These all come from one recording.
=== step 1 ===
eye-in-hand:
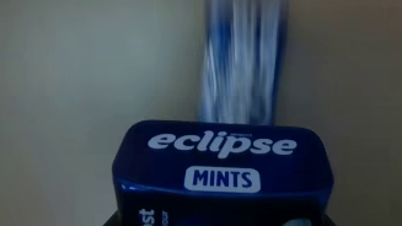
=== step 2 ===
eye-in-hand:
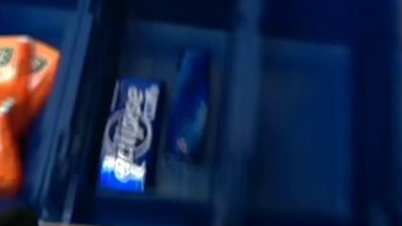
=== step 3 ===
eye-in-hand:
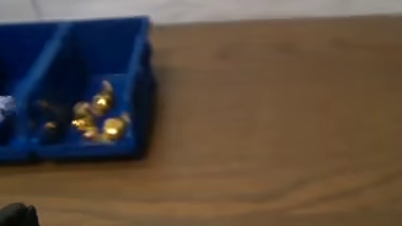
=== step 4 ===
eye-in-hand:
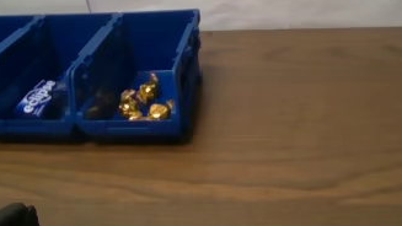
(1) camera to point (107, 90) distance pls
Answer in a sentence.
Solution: In camera coordinates, point (107, 90) has a depth of 43.1 cm.
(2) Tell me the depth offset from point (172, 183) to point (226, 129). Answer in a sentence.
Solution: Along the viewing axis, point (226, 129) lies beyond point (172, 183) by 5.5 cm.
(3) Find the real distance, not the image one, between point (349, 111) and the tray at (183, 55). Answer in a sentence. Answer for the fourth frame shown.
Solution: The vector from point (349, 111) to the tray at (183, 55) has a length of 18.1 cm.
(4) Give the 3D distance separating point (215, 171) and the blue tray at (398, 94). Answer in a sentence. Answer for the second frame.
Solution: The segment joining point (215, 171) and the blue tray at (398, 94) has a length of 13.0 cm.
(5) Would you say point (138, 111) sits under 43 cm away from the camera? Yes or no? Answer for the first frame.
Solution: Yes
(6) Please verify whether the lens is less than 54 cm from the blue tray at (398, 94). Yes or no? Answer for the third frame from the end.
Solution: Yes
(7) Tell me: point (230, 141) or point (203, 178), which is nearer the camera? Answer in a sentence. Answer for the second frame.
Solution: Checking point (230, 141) against point (203, 178), the one with less depth is point (230, 141).
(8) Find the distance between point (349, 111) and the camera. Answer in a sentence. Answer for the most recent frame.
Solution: Point (349, 111) lies at roughly 41.1 cm from the camera.
